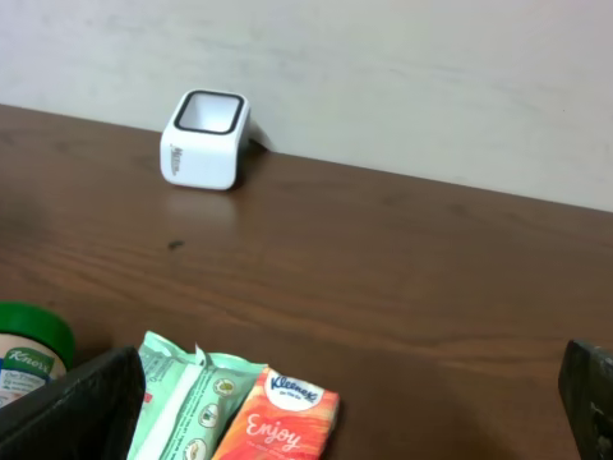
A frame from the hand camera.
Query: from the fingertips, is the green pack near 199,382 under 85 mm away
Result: No.
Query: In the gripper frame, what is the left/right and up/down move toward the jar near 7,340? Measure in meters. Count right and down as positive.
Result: -0.172, 0.067
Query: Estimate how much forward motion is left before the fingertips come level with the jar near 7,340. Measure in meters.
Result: 0.093
